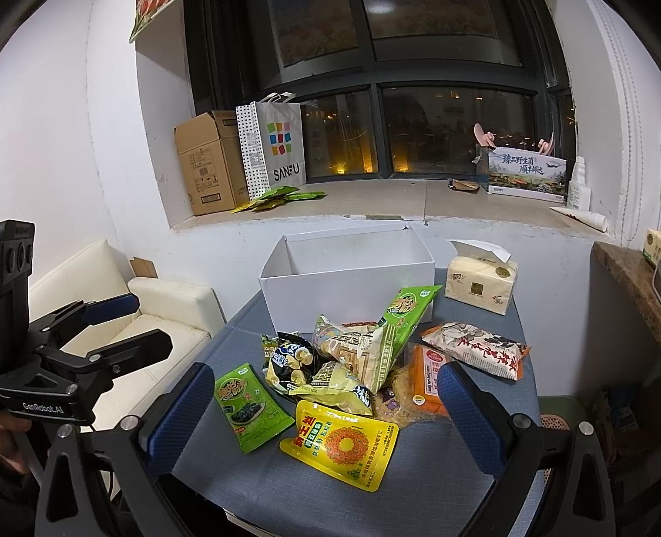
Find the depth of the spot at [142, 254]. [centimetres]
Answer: about 107.0 centimetres
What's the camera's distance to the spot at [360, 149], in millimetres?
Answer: about 1077 millimetres
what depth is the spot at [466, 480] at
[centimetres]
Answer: about 19.2 centimetres
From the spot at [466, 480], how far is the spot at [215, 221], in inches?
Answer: about 36.4 inches
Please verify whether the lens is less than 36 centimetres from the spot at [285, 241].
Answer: no
